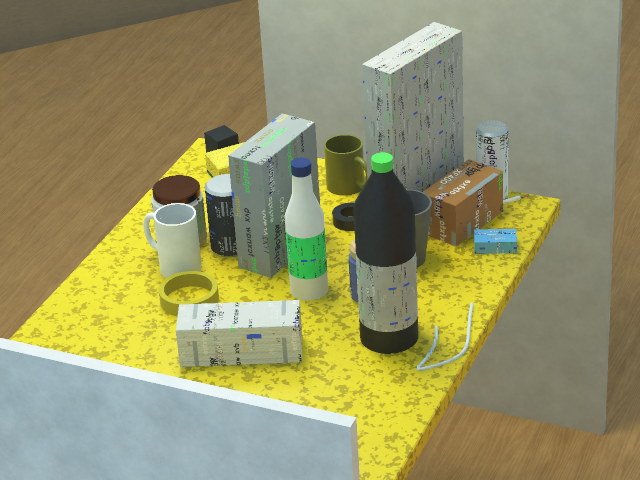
| depth reading for the bottle at (305, 236) | 2.8 m |
| the point at (407, 450)-the box at (495, 241) closer to camera | the point at (407, 450) |
| real distance the box at (495, 241) to the cube at (220, 138) | 0.6 m |
| range to the cube at (220, 138) | 3.2 m |
| Euclidean distance the point at (400, 339) to the bottle at (305, 236) | 0.2 m |
| the point at (407, 450) → the point at (319, 152) length | 1.2 m |
| depth of the point at (360, 97) | 3.5 m |
